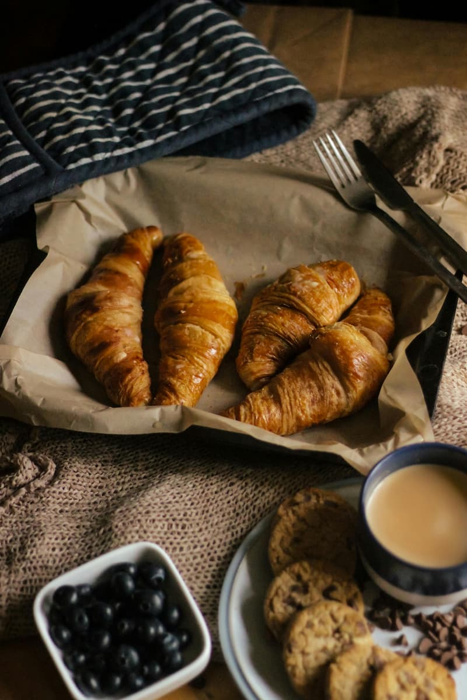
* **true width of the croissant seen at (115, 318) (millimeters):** 57
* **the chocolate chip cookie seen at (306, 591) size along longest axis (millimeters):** 56
